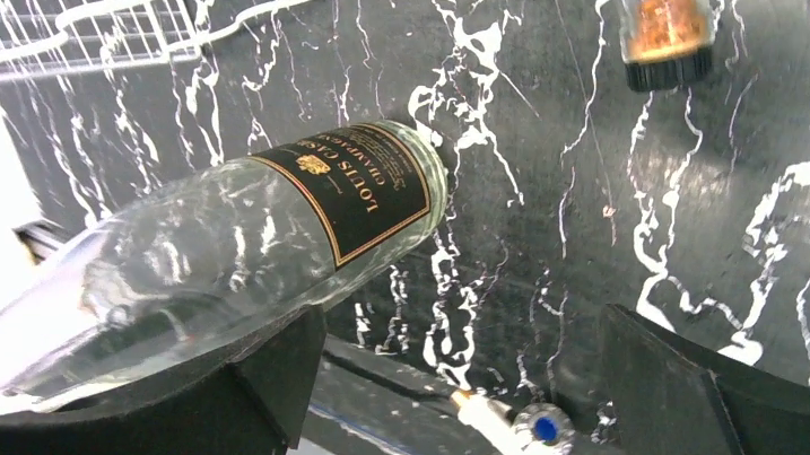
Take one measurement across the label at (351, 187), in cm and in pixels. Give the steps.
Actual size ≈ 6.2 cm
Edges: (318, 134), (384, 240)
Size in pixels = sqrt((384 - 318)^2 + (240 - 134)^2) = 125 px
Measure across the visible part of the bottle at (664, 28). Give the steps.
Actual size ≈ 2.9 cm
Edges: (620, 33), (712, 23)
Size in pixels = sqrt((712 - 620)^2 + (33 - 23)^2) = 93 px
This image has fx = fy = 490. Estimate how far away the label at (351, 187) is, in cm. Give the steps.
Depth = focal length * actual size / size in pixels = 490 * 6.2 / 125 = 24.3 cm
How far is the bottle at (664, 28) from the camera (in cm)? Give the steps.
Depth = focal length * actual size / size in pixels = 490 * 2.9 / 93 = 15.3 cm
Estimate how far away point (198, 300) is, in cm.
17.0
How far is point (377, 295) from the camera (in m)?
0.372
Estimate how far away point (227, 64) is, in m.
0.350
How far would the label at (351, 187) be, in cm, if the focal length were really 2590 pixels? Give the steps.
Depth = focal length * actual size / size in pixels = 2590 * 6.2 / 125 = 128.5 cm
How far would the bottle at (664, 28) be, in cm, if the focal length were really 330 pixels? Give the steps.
Depth = focal length * actual size / size in pixels = 330 * 2.9 / 93 = 10.3 cm
